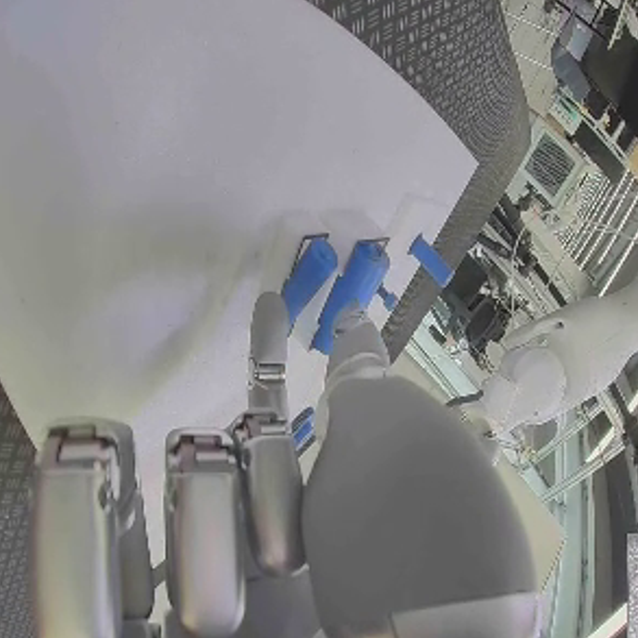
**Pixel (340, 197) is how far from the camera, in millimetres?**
~149 millimetres

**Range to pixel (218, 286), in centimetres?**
~11.9 centimetres

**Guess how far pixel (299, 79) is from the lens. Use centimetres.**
~9.2 centimetres

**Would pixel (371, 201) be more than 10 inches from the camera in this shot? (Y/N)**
N

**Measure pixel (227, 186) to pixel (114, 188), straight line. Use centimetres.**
~3.8 centimetres

